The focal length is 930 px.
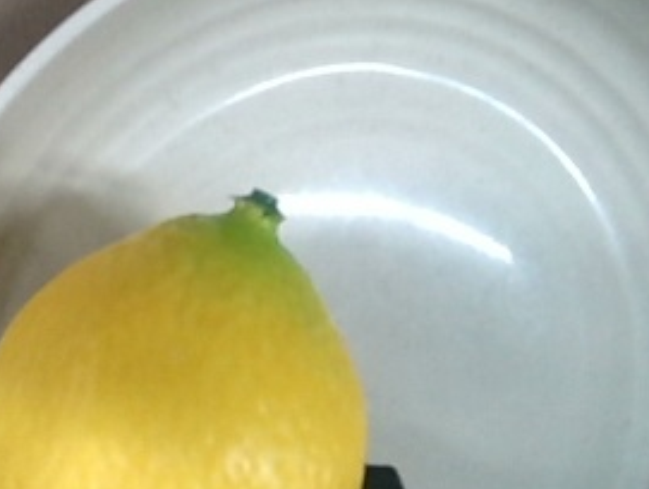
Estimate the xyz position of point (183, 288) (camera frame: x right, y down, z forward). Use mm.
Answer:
(-21, 7, 139)

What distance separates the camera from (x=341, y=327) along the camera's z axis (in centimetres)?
18.9

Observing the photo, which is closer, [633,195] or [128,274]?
[128,274]

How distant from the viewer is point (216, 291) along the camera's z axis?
140 mm

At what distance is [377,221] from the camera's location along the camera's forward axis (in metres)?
0.188

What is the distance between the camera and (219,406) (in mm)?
131

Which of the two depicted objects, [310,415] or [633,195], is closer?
[310,415]

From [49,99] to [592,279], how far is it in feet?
0.398

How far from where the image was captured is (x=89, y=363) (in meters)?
0.131

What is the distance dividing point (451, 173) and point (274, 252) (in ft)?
0.173

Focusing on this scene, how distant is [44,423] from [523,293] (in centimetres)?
11.1

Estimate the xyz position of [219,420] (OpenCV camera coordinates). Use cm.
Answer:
(-1.5, 2.4, 13.0)

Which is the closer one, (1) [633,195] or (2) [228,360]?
(2) [228,360]

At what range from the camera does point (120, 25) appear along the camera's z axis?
149 millimetres

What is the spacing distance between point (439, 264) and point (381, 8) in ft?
0.177

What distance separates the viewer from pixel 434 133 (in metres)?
0.188

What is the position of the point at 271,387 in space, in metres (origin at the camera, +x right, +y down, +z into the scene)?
(-0.008, 0.020, 0.137)

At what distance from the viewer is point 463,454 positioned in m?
0.204

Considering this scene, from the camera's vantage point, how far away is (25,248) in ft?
0.526

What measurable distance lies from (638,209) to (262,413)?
0.106 meters
